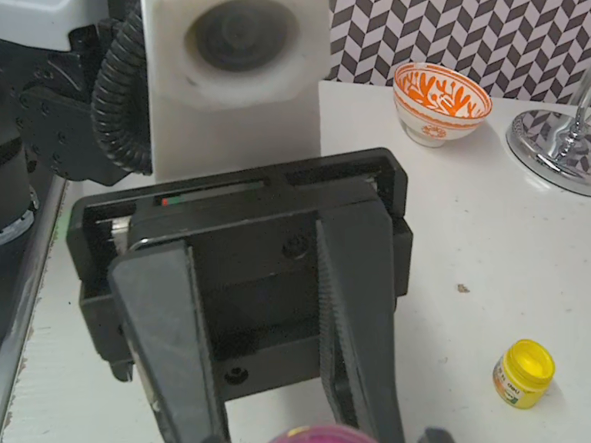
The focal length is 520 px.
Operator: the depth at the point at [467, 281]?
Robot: That's 47 cm.
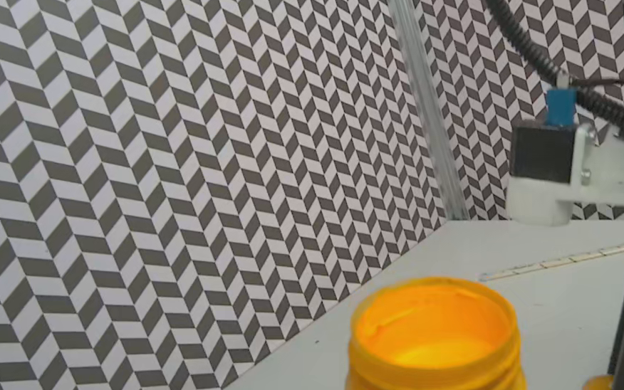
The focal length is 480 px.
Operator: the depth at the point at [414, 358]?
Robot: That's 8 cm.
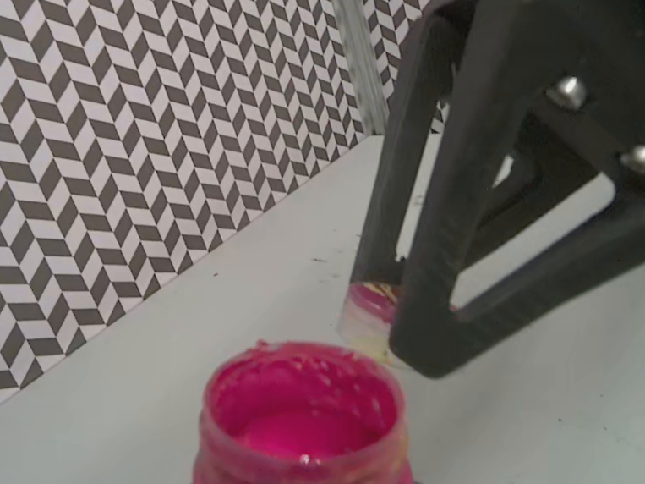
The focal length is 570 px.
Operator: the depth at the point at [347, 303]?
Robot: That's 15 cm.
